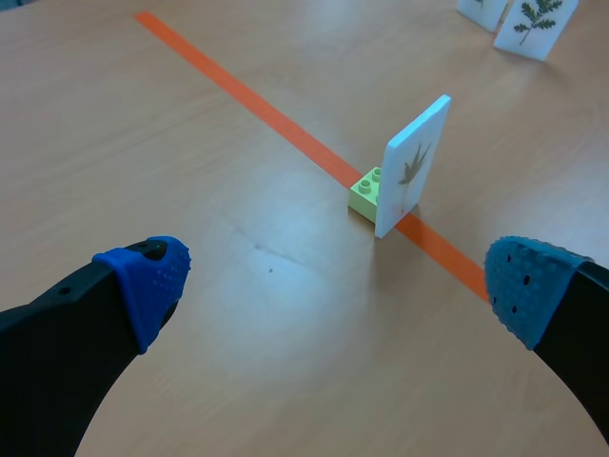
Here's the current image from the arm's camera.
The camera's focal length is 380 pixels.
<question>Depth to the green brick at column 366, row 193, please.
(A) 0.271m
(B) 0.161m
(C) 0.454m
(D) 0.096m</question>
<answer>(A)</answer>
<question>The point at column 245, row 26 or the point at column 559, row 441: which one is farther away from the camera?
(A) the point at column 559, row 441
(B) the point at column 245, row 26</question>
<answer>(B)</answer>
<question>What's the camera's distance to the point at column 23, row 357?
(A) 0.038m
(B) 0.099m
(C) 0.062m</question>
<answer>(C)</answer>
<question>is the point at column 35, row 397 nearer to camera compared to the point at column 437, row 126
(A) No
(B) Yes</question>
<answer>(B)</answer>
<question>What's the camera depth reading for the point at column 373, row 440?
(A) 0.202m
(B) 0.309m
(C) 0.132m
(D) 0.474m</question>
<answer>(A)</answer>
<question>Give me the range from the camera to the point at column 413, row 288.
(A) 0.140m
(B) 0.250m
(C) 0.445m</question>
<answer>(B)</answer>
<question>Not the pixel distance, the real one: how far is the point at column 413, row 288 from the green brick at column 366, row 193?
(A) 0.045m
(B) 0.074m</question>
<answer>(B)</answer>
